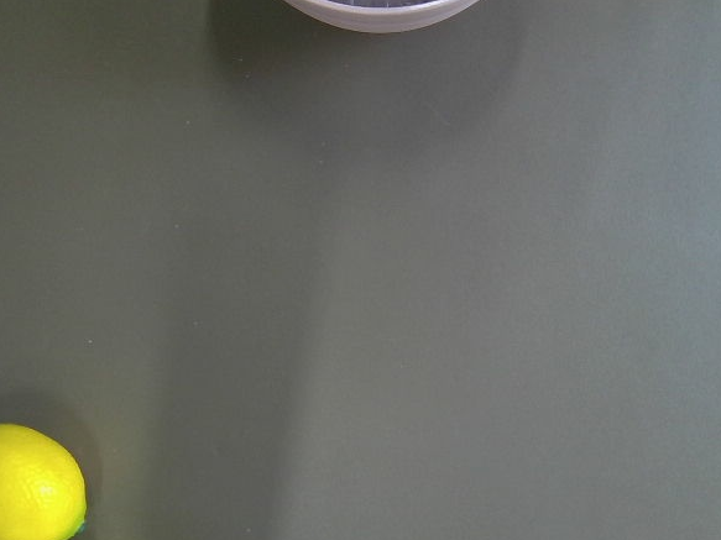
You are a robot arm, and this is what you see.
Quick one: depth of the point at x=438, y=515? 367 mm.
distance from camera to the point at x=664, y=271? 363 mm.
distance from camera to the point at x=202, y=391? 372 mm.
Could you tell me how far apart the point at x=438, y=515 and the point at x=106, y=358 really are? 238 mm.
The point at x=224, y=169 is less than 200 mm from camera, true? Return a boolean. False
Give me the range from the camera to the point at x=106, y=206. 373 mm.
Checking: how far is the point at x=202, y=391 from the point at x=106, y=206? 136 mm.
